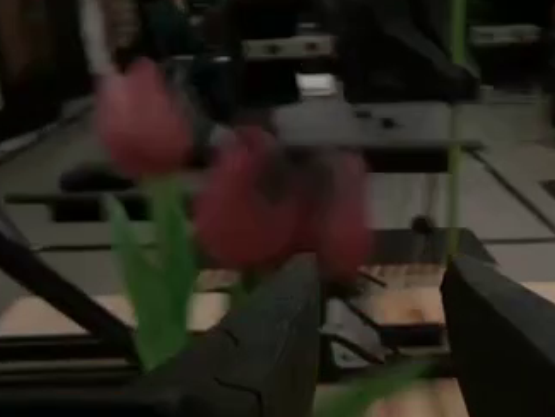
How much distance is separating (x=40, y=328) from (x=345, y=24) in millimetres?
542

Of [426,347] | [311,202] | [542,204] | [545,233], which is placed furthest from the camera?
[542,204]

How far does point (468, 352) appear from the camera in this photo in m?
0.089

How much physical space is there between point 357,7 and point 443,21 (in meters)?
0.043

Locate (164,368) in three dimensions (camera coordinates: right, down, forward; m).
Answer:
(-0.013, 0.018, 0.066)

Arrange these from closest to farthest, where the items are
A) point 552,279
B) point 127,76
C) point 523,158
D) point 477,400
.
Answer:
1. point 477,400
2. point 127,76
3. point 552,279
4. point 523,158

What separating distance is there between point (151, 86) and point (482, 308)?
0.564 ft

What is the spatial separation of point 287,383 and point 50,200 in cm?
90.5

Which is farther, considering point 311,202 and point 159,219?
point 159,219

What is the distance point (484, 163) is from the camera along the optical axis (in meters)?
3.712

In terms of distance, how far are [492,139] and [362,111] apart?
3560 millimetres

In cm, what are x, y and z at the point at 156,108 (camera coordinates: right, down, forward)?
(-4.6, -3.9, 21.8)

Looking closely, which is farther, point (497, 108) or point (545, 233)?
point (497, 108)

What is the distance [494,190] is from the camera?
10.662ft

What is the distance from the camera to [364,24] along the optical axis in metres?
0.266

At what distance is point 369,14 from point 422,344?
0.423 metres

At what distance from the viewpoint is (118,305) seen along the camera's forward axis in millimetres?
718

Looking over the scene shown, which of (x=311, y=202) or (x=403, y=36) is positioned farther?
(x=403, y=36)

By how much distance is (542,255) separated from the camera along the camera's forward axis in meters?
2.479

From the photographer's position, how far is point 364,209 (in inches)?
7.41

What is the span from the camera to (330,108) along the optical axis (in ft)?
3.544

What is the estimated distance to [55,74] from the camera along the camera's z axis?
4.489m

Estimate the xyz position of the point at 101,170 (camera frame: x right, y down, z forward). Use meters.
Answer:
(-0.285, -0.064, 0.937)
